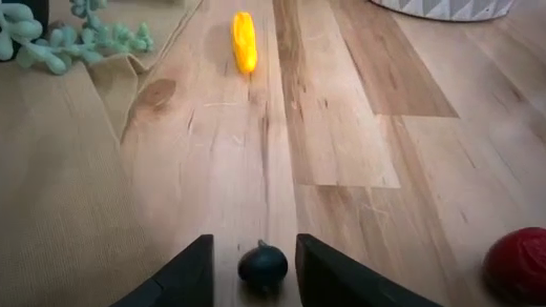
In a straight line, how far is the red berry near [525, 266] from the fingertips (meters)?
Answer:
0.076 metres.
